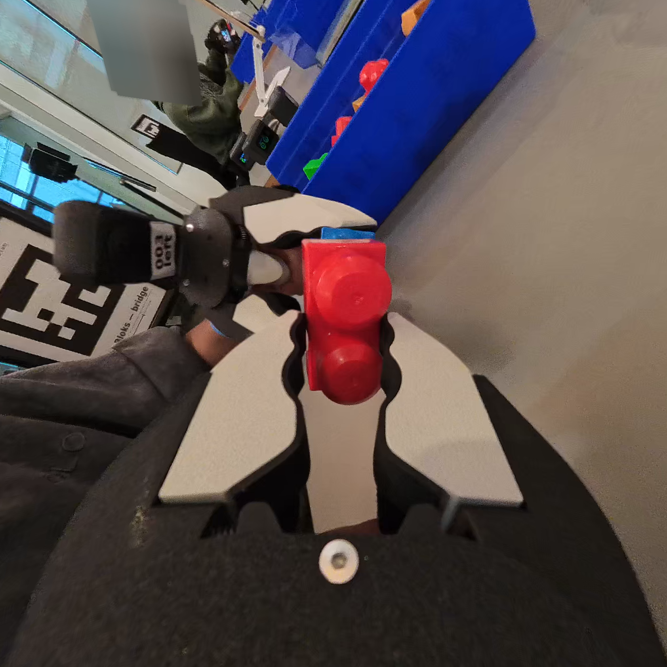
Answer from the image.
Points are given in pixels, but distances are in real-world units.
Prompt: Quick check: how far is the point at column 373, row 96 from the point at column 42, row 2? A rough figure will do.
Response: 530cm

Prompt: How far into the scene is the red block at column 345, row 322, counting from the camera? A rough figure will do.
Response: 11cm

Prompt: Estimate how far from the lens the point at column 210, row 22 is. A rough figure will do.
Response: 354cm

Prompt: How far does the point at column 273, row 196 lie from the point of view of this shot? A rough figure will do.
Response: 22cm

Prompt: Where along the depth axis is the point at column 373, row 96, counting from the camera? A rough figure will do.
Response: 29cm

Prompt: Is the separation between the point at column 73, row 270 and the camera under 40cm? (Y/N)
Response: Y

